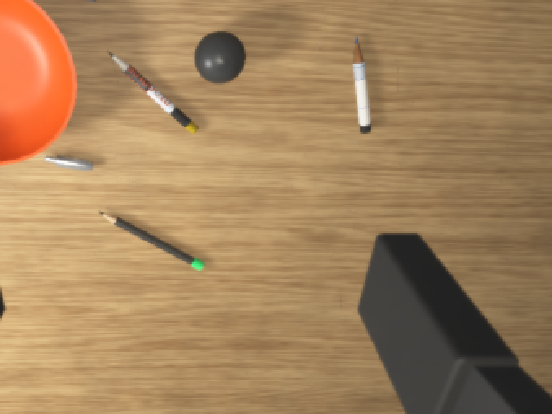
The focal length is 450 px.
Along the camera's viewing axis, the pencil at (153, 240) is 0.450 metres out.
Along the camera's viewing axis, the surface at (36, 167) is 0.390 metres out.
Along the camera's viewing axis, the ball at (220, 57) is 0.348 metres out.
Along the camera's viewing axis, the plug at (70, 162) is 0.385 metres out.
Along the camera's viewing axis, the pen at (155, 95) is 0.380 metres out.
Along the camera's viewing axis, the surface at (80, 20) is 0.341 metres out.
